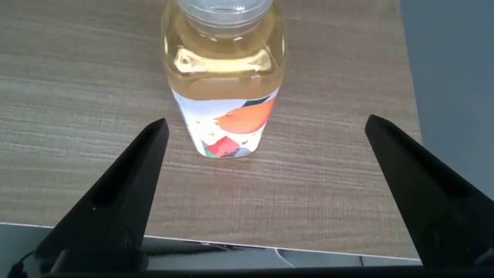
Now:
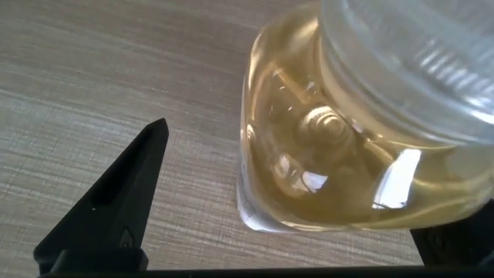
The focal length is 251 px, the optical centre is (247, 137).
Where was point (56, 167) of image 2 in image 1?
[49, 127]
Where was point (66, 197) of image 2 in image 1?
[60, 147]
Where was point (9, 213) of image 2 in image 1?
[18, 162]
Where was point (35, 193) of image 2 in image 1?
[35, 147]
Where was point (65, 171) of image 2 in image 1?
[56, 129]
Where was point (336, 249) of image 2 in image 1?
[269, 163]
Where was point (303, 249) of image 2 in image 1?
[244, 166]
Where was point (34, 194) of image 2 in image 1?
[34, 148]
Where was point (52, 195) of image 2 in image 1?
[48, 147]
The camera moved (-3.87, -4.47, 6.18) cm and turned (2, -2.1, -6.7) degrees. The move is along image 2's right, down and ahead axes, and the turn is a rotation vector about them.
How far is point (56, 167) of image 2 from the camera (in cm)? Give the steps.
In image 1: (49, 127)
Lens distortion: small
With the camera's turn undone = (49, 127) rotated by (-2, 2.1, 6.7) degrees = (66, 114)
Disparity in y = 114 − 167 = -53 px
Pixels from centre = 114 − 137 = -23 px
Depth = (focal length × move down − pixels from centre × move ahead) ÷ disparity = (251 × (-4.47) − (-23) × 6.18) ÷ (-53) = (-1121.97 − (-142.14)) ÷ (-53) = -979.83 ÷ (-53) = 18.5 cm
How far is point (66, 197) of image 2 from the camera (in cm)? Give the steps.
In image 1: (60, 147)
Lens distortion: small
With the camera's turn undone = (60, 147) rotated by (-2, 2.1, 6.7) degrees = (73, 135)
Disparity in y = 135 − 197 = -62 px
Pixels from centre = 135 − 137 = -2 px
Depth = (focal length × move down − pixels from centre × move ahead) ÷ disparity = (251 × (-4.47) − (-2) × 6.18) ÷ (-62) = (-1121.97 − (-12.36)) ÷ (-62) = -1109.61 ÷ (-62) = 17.9 cm
